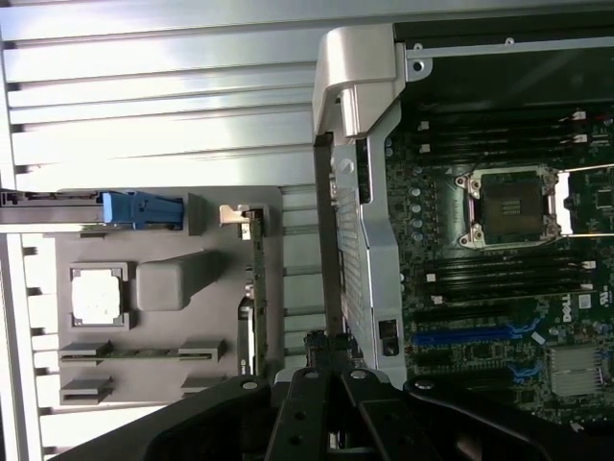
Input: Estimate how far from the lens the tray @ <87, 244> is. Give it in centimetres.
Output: Somewhere near 36.0 centimetres.
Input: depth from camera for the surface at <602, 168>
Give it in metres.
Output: It's roughly 0.352 metres from the lens.
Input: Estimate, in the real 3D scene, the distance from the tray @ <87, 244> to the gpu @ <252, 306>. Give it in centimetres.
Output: I'd say 18.6 centimetres.
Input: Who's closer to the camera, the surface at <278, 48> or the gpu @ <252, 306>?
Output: The gpu @ <252, 306> is closest.
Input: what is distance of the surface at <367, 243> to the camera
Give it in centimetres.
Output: The depth is 20.5 centimetres.
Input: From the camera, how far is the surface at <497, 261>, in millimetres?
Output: The depth is 352 millimetres.
